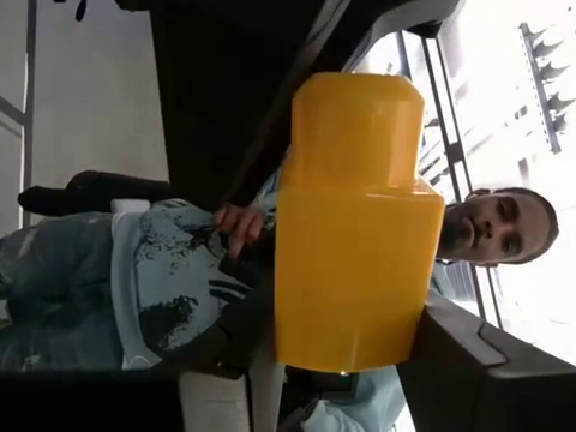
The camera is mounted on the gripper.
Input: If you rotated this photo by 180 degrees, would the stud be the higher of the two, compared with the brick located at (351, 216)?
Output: yes
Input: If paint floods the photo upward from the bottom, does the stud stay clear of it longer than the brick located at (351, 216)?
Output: no
